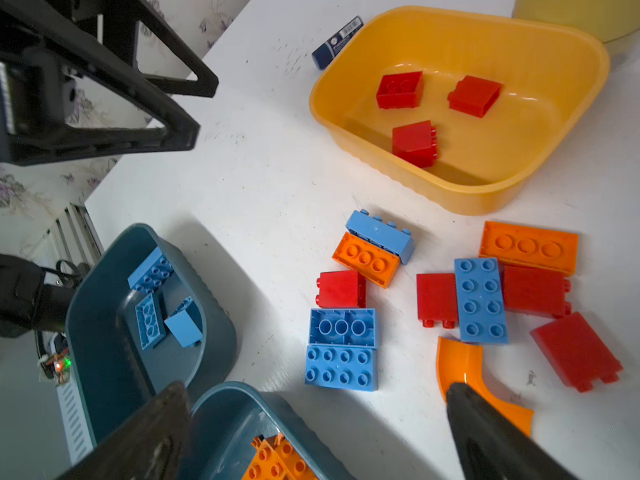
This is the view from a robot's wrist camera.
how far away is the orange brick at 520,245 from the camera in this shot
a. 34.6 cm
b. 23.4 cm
b.
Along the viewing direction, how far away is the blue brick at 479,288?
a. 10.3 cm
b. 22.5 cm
b.
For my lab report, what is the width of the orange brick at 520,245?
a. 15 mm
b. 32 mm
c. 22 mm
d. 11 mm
b.
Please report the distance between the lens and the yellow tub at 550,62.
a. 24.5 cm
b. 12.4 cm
a.
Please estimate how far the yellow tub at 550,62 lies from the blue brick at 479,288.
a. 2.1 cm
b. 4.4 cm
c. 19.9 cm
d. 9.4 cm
c.
